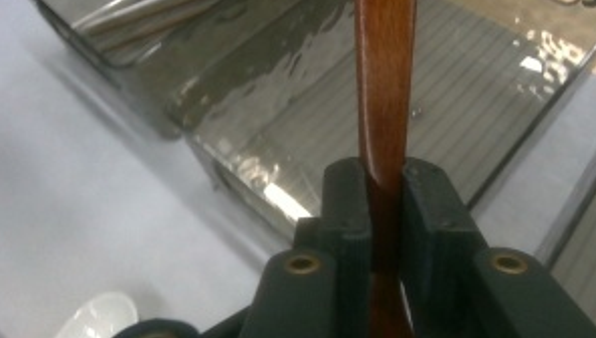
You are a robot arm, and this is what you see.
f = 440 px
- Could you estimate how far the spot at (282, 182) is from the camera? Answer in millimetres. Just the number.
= 285
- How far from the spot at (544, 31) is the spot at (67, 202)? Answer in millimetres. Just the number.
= 361
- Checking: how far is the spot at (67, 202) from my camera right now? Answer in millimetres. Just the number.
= 303
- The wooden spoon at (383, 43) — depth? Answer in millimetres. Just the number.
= 79
